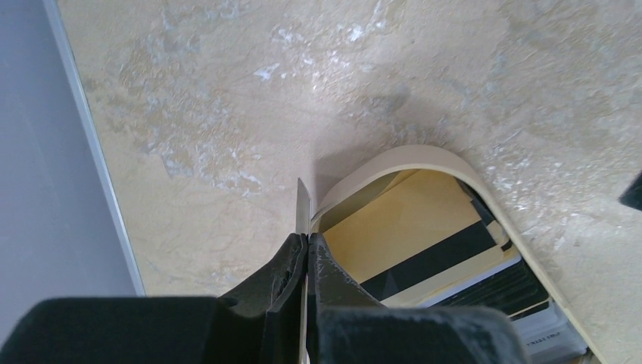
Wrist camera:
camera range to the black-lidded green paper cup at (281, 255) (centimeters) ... no black-lidded green paper cup in view
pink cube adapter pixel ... no pink cube adapter in view
pixel of the oval dish ... (394, 155)
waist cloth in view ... false
